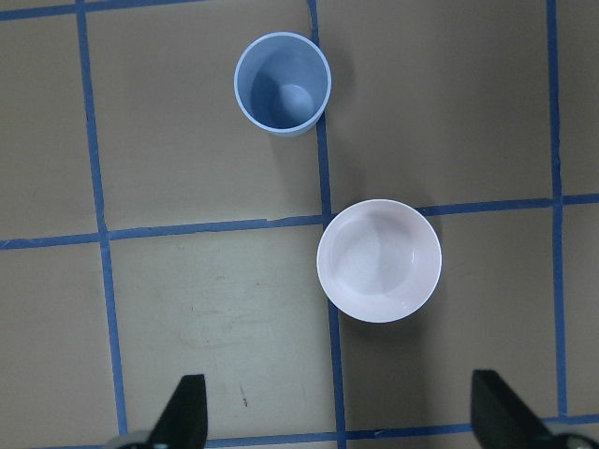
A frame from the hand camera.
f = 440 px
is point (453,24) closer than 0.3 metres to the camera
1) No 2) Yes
1
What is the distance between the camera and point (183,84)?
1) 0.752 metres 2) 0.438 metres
2
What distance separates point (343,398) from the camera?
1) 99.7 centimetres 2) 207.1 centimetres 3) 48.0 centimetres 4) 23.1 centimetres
3
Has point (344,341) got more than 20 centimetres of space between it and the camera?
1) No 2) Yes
2
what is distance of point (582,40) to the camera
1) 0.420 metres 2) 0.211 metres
1
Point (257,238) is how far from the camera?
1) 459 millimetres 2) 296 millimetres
1
